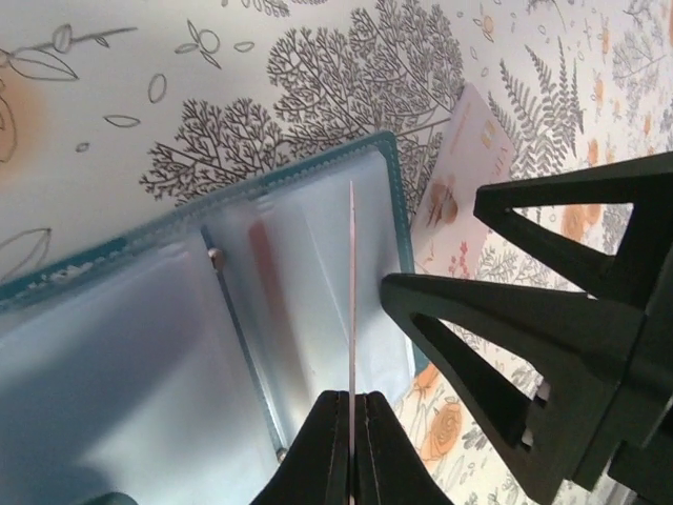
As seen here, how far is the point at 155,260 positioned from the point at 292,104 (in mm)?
66

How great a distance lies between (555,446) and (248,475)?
0.083 meters

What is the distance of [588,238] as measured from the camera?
331 mm

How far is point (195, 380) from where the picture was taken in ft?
0.364

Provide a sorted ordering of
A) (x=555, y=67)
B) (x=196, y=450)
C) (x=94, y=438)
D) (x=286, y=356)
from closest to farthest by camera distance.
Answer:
(x=94, y=438), (x=196, y=450), (x=286, y=356), (x=555, y=67)

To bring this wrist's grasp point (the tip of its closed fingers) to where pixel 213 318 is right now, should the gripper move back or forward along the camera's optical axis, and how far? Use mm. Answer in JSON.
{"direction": "forward", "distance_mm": 22}

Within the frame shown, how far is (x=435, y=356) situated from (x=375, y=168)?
6.6 centimetres

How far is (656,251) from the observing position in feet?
0.536

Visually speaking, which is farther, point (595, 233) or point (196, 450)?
point (595, 233)

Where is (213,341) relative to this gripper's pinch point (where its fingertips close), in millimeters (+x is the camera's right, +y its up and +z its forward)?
(-35, 12, 21)

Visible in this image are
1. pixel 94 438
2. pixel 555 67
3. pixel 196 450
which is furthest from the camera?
pixel 555 67

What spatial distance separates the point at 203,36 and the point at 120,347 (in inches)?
3.18

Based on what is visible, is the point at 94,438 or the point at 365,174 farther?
the point at 365,174

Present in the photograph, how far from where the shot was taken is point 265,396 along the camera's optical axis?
13.6 centimetres

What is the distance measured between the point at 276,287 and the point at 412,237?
0.246 ft

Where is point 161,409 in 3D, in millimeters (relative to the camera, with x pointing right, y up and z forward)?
(-40, -35, 103)

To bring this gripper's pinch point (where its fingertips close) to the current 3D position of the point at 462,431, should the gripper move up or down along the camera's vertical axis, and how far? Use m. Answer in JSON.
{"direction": "down", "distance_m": 0.059}

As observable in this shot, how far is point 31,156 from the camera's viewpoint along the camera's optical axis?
0.097 metres

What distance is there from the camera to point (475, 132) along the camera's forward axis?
208 millimetres

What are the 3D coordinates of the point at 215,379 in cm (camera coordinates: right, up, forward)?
(-3.1, -3.2, 11.7)

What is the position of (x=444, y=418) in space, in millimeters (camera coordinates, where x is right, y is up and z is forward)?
(53, -81, 221)

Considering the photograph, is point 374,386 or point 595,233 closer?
point 374,386

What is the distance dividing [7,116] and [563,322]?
128mm

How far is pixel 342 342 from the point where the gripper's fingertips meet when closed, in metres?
0.059

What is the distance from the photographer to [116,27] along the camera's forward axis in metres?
0.105

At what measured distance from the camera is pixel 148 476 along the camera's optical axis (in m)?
0.101

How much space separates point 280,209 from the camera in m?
0.129
